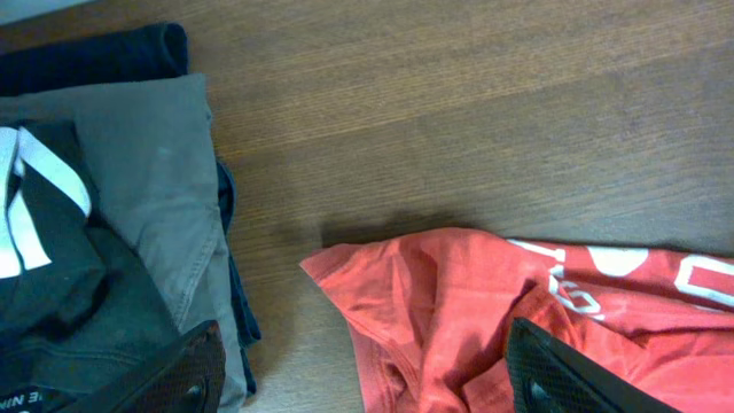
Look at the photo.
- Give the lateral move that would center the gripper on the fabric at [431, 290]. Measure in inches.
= 1.7 right
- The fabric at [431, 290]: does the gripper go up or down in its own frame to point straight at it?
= down
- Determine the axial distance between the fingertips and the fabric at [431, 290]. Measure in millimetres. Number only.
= 130
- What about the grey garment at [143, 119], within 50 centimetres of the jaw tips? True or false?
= true
